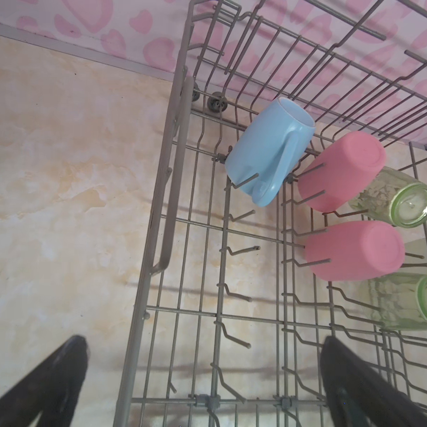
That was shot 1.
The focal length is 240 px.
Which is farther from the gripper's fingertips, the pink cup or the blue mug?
pink cup
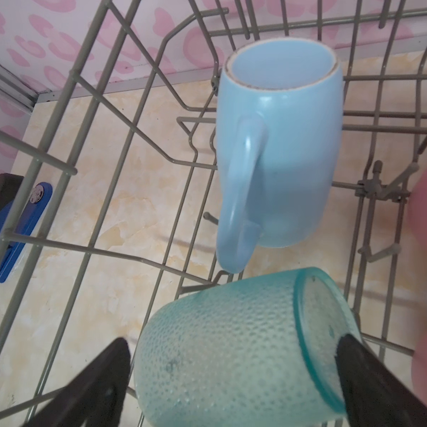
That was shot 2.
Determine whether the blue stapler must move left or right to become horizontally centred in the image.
right
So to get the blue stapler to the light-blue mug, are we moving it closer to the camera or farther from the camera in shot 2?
closer
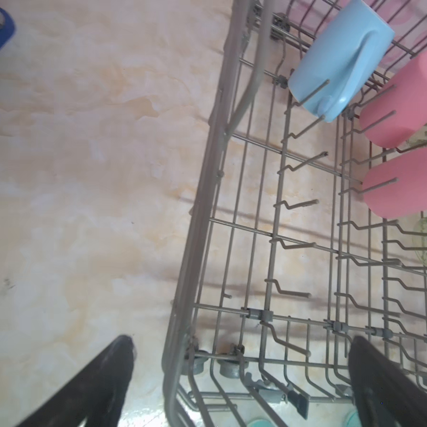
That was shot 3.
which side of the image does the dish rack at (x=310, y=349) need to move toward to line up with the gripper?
left
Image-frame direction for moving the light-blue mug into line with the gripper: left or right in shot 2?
left
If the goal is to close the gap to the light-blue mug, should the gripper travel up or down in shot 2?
up
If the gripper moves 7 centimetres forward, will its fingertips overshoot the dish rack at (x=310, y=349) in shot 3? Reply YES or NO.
NO
